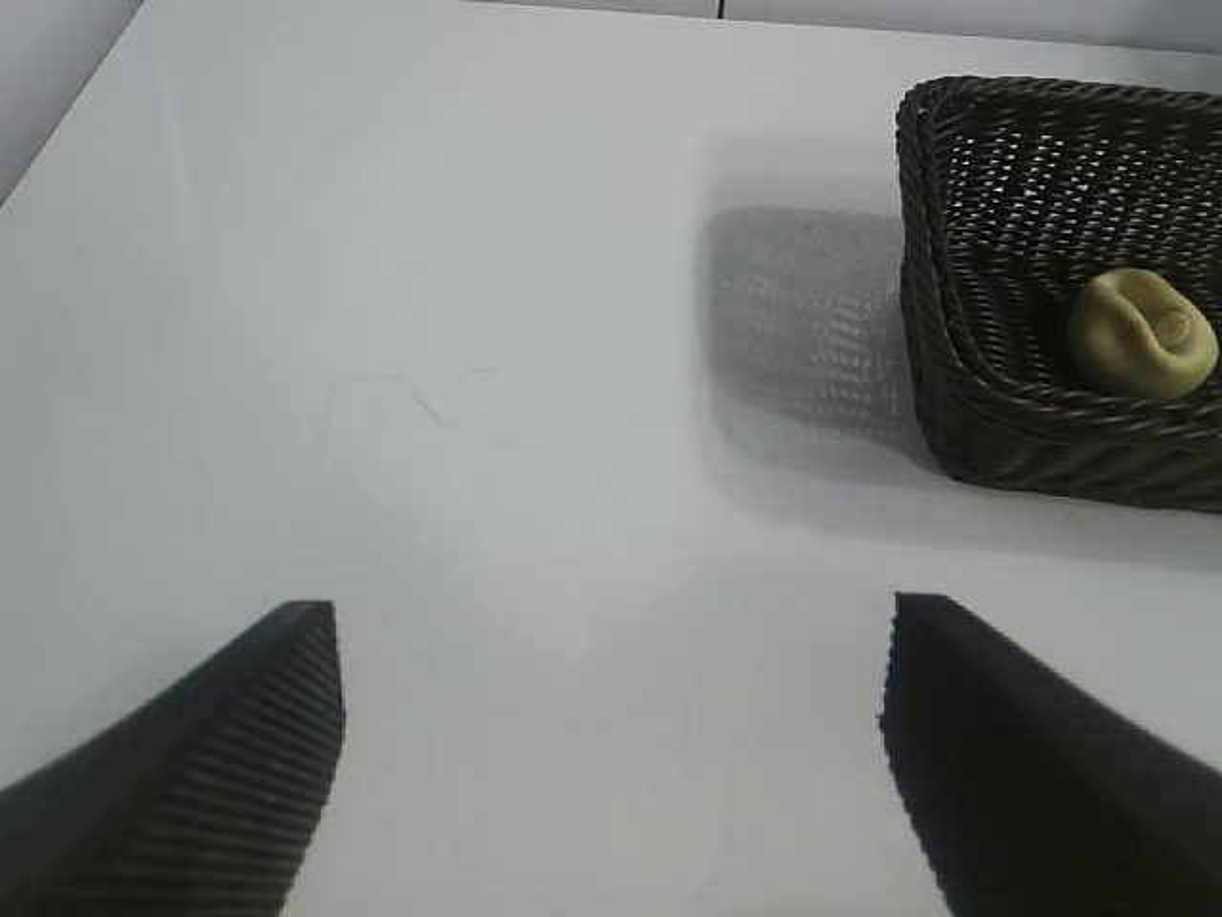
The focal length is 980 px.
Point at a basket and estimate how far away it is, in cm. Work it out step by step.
Position in the image: (1041, 186)
Endpoints: (1059, 81), (1059, 493)
Size in the image = 493 - 81 = 412 px
Real size ≈ 18.8 cm
Depth = focal length · real size / size in the image = 980 · 18.8 / 412 = 44.7 cm
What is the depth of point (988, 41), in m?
0.667
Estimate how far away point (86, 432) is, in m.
0.420
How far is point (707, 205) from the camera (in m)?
0.543
